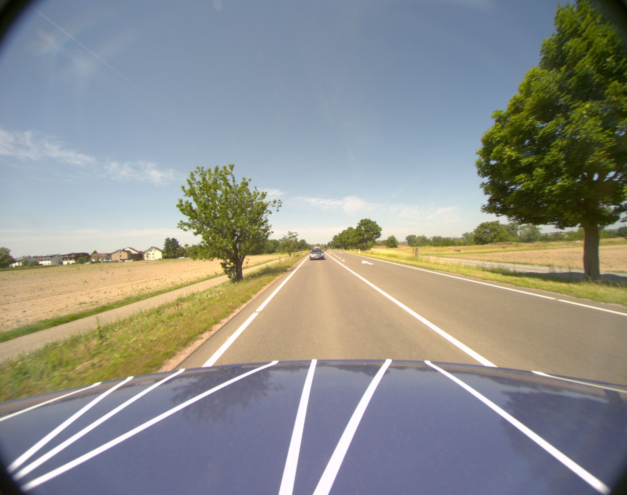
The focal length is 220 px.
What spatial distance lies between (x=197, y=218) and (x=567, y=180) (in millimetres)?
15650

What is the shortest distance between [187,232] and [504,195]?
55.8 ft

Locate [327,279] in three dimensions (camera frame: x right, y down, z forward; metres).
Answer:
(0.66, 1.51, 11.20)

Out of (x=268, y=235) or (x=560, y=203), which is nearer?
(x=560, y=203)

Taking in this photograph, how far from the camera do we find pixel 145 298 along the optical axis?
1421 centimetres

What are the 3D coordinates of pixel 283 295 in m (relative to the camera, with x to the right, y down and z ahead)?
(-1.11, 1.62, 7.86)

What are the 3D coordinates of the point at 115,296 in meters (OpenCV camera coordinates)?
(-14.59, 3.41, 16.12)

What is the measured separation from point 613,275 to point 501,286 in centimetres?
1060

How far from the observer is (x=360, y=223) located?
5460cm

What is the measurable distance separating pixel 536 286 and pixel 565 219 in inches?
92.4

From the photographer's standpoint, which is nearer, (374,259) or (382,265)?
(382,265)

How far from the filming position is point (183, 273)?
109 feet

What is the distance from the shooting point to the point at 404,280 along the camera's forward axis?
33.5 ft

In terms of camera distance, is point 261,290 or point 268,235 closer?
point 261,290

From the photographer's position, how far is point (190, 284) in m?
19.3

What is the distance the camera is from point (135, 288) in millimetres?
19451

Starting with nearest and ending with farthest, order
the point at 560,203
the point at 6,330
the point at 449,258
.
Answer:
the point at 560,203, the point at 6,330, the point at 449,258

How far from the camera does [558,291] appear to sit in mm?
6824

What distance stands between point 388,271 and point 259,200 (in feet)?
30.9

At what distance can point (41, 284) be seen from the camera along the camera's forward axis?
25940mm

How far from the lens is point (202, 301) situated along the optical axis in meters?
8.69

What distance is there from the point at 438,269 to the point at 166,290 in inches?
747

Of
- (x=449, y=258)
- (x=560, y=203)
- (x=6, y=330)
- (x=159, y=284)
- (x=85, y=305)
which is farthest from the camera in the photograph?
(x=449, y=258)
